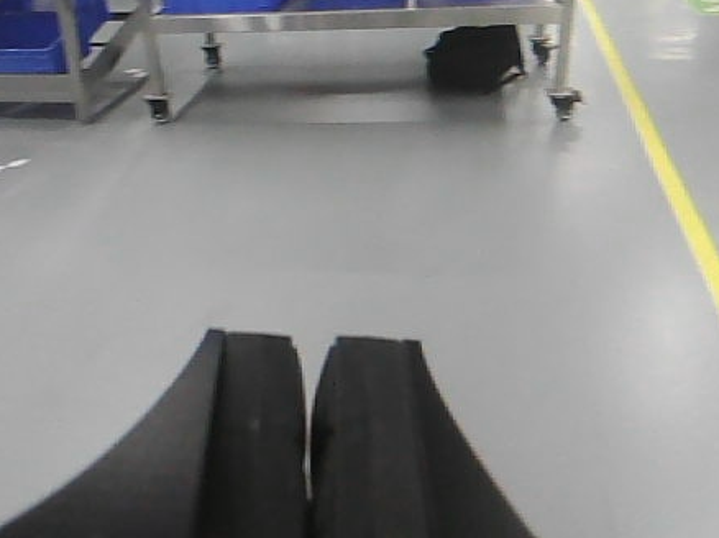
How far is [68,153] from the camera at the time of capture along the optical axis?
2582mm

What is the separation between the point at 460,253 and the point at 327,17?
3.526 feet

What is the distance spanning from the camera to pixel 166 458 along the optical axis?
0.087 m

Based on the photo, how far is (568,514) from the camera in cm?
128.8

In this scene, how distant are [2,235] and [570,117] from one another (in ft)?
5.878

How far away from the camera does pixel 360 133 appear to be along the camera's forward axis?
8.676ft

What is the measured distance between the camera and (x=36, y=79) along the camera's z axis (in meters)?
2.770

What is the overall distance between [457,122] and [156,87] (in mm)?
1040

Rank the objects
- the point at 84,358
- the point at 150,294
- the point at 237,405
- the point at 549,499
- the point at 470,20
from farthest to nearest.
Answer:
the point at 470,20 > the point at 150,294 > the point at 84,358 > the point at 549,499 > the point at 237,405

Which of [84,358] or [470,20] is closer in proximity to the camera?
[84,358]

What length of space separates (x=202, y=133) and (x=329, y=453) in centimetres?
269.2

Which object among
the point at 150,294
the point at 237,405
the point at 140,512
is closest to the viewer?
the point at 140,512

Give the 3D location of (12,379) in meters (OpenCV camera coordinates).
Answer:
(-0.678, 0.218, 1.573)

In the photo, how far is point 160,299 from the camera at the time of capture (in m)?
1.806

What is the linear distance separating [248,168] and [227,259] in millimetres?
549

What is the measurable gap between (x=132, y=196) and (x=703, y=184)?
156.7cm

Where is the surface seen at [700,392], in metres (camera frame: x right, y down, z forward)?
(0.602, 0.217, 1.528)

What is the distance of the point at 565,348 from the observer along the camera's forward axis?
5.367 ft

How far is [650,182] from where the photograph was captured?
2269mm

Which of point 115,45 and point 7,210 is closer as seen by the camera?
point 7,210

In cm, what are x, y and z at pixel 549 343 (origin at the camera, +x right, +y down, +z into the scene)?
(37.3, 14.4, 165.2)

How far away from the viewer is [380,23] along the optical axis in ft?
8.572

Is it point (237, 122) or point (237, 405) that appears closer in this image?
point (237, 405)
